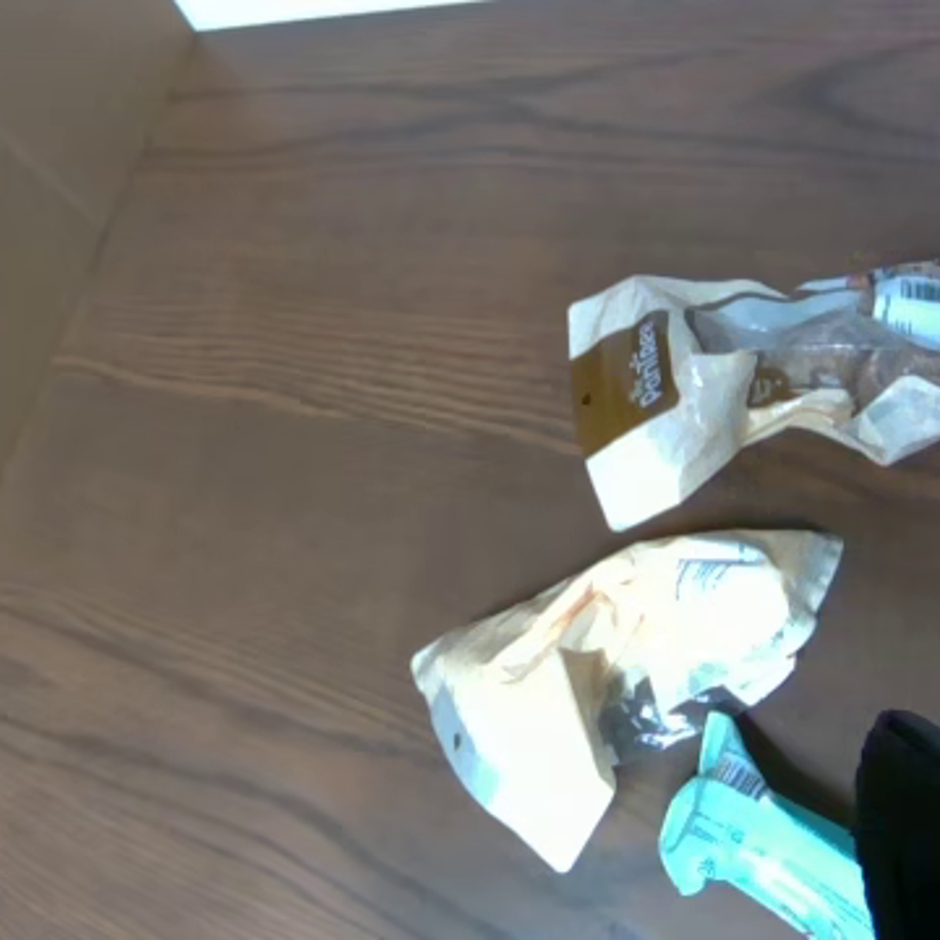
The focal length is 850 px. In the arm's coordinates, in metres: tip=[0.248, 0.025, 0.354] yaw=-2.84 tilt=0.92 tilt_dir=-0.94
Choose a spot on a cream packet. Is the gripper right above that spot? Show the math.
Cream packet: at (878, 356)
Where the gripper would land: (638, 818)
Offset right in the image ≈ 0.133 m
Offset up in the image ≈ 0.196 m
Image right, in the arm's axes = (cos(yaw), sin(yaw)) = (cos(-2.84), sin(-2.84)) = (-0.955, -0.297)
Image up, in the arm's axes = (-sin(yaw), cos(yaw)) = (0.297, -0.955)
Move = offset right × image right + offset up × image up = 0.133 × (-0.955, -0.297) + 0.196 × (0.297, -0.955) = (-0.069, -0.227) m
New position = tip + move = (0.248, 0.025) + (-0.069, -0.227) = (0.179, -0.202) m
Distance to move = √((-0.069)² + (-0.227)²) = 0.237 m
Lined up (within 0.02 m)? 0.237 ≥ 0.02, so no
